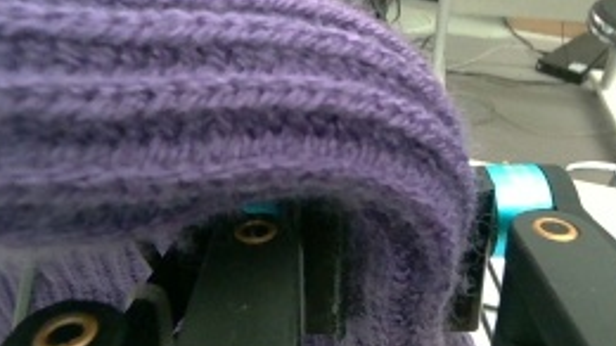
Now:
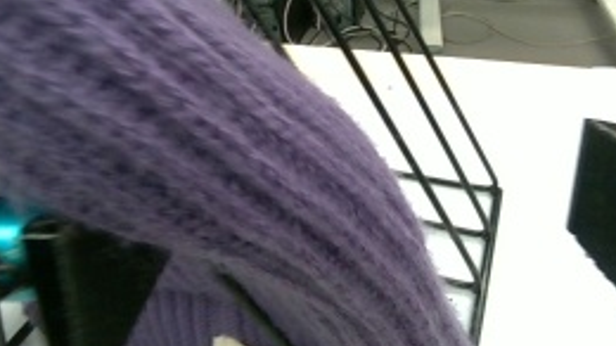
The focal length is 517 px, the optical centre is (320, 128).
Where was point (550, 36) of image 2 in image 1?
[551, 125]
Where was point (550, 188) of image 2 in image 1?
hidden
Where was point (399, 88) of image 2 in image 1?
hidden
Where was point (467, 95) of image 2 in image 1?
hidden
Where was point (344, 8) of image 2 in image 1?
hidden
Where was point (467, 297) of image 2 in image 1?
out of view
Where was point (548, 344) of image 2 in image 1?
out of view
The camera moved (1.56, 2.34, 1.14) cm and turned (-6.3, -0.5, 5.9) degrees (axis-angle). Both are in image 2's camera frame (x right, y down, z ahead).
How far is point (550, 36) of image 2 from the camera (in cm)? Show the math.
Same point in image 1: (551, 125)
Lens distortion: small
Corrected for the turn = (551, 125) rotated by (6.3, 0.5, -5.9) degrees = (554, 43)
Shift in y = 43 - 36 = 7 px, too small to triangulate
Estimated depth ≈ 166.7 cm
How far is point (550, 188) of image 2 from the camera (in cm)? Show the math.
Same point in image 1: hidden, so can't triangulate
Estimated depth ≈ 27.6 cm
